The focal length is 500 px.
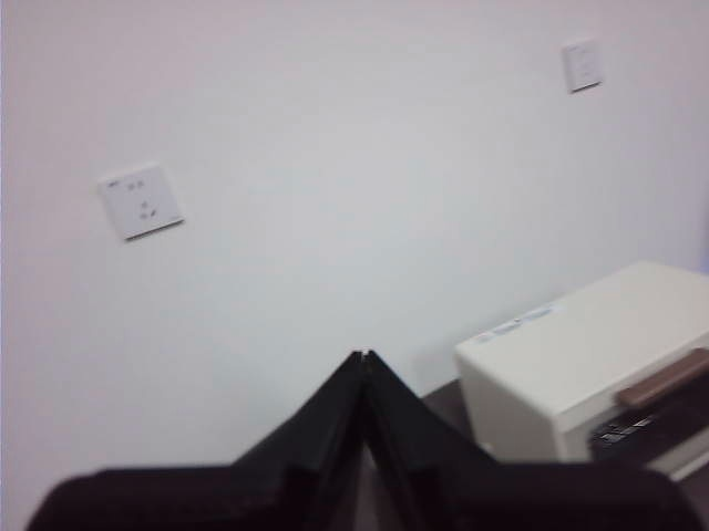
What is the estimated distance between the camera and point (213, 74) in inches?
28.51

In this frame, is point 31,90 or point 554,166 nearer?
point 31,90

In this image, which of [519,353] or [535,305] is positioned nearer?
[519,353]

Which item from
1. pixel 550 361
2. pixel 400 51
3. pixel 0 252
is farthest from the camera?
pixel 400 51

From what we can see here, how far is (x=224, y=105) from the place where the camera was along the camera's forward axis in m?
0.738

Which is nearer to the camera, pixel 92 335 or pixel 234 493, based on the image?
pixel 234 493

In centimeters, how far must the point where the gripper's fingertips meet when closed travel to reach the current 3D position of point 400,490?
4.6

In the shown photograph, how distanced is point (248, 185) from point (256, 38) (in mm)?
213

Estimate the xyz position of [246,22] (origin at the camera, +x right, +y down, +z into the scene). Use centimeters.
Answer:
(-16.7, -35.1, 72.8)

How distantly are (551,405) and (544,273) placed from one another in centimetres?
55.0

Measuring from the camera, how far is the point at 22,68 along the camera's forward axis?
638 millimetres

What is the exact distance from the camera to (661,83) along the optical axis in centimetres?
104.5

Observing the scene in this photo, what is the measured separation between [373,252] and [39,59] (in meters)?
0.549

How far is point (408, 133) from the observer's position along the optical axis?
0.856m

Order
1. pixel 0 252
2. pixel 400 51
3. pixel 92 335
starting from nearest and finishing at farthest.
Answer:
pixel 0 252 → pixel 92 335 → pixel 400 51

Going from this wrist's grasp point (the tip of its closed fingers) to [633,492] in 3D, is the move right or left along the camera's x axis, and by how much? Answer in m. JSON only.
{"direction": "right", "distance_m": 0.027}

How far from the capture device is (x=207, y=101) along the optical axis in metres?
0.728

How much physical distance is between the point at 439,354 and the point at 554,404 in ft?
1.472

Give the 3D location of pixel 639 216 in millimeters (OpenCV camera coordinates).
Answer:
(612, -111, 1117)

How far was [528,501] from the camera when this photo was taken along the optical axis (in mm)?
52

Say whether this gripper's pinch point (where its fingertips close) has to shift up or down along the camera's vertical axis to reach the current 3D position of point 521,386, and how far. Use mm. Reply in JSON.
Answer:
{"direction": "down", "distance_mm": 110}

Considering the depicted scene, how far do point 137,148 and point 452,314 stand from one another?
2.015 feet

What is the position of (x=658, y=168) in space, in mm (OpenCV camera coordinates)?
(646, -214, 1105)

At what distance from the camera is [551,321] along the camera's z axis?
2.278 ft

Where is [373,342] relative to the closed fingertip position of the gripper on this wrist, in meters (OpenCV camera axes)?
(0.020, 0.110, 0.795)

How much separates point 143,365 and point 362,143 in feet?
1.602

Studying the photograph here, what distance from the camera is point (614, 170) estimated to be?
1054 millimetres
